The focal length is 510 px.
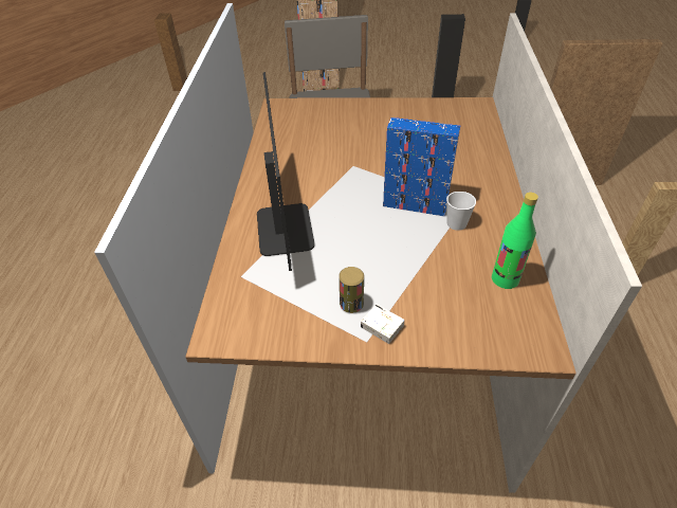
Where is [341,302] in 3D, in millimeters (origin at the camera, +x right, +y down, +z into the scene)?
(7, 129, 1388)

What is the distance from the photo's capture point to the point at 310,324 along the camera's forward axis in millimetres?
1378

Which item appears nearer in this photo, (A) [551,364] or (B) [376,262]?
(A) [551,364]

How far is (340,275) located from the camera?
1334 mm

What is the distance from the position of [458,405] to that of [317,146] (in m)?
1.14

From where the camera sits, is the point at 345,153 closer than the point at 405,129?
No

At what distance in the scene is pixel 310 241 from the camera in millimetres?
1582

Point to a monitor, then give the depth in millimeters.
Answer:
(293, 212), 1680 millimeters

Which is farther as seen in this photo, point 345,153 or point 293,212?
point 345,153

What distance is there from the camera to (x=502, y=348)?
4.313 ft

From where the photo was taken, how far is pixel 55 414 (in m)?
2.03

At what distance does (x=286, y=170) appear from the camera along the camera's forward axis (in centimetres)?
185.5

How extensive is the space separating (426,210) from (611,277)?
2.182ft

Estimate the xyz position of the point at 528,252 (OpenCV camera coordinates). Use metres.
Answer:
(0.493, -0.005, 1.357)

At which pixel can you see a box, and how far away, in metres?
(419, 165), 1.551 metres

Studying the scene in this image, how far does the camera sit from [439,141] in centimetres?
147.5

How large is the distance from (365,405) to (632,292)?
4.020 feet

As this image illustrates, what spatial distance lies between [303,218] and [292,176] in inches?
9.61

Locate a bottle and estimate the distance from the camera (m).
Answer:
(515, 246), 1.333 m

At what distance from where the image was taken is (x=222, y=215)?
1887 millimetres
